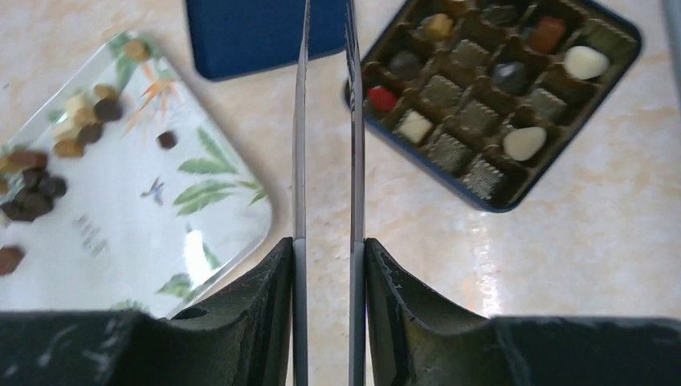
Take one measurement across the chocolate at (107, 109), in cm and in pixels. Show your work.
Actual span: about 3.3 cm
Endpoints: (94, 111), (121, 108)
Span in pixels = sqrt((121 - 94)^2 + (111 - 108)^2) = 27 px
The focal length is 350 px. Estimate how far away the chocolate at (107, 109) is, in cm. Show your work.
Depth = focal length * actual span / span in pixels = 350 * 3.3 / 27 = 42.8 cm
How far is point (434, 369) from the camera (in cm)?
5.1
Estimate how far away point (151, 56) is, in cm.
41.1
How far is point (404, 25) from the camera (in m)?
0.312
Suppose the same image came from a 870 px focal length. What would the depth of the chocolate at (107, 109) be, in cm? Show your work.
Depth = focal length * actual span / span in pixels = 870 * 3.3 / 27 = 106.3 cm
